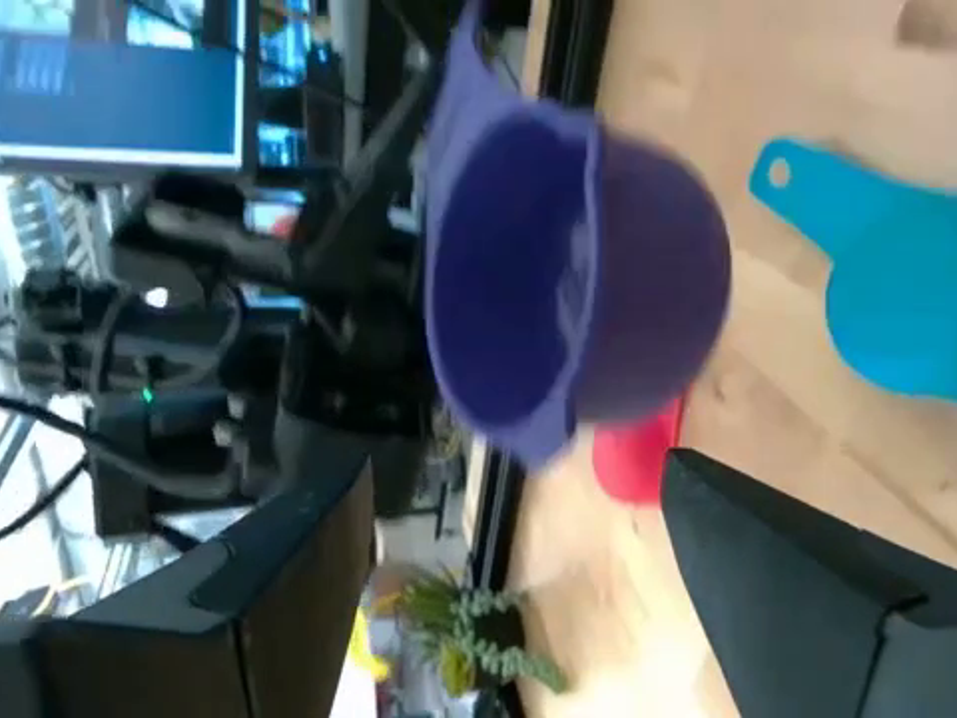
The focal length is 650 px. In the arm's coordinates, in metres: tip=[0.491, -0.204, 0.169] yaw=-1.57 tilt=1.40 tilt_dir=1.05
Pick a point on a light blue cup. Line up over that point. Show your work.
Light blue cup: at (944, 282)
Where the gripper would land: right of the picture
Error right in the picture ≈ -0.037 m
Error up in the picture ≈ 0.053 m
Picture right, in the arm's axes = (cos(yaw), sin(yaw)) = (cos(-1.57), sin(-1.57)) = (0.001, -1.000)
Picture up, in the arm's axes = (-sin(yaw), cos(yaw)) = (1.000, 0.001)
Move = error right × picture right + error up × picture up = -0.037 × (0.001, -1.000) + 0.053 × (1.000, 0.001) = (0.053, 0.037) m
Target = tip + move = (0.491, -0.204) + (0.053, 0.037) = (0.544, -0.167) m
Distance to move = √(0.053² + 0.037²) = 0.065 m
Lined up to begin with (within 0.02 m)? 0.065 ≥ 0.02, so no
